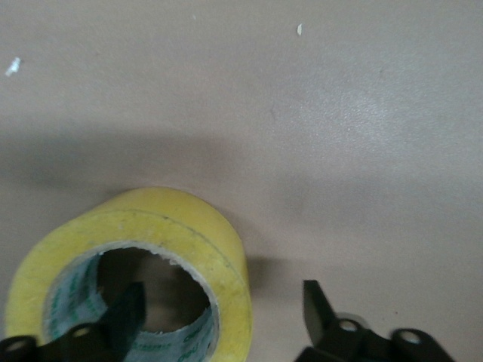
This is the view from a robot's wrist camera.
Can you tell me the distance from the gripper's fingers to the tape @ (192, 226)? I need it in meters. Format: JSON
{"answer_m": 0.060}

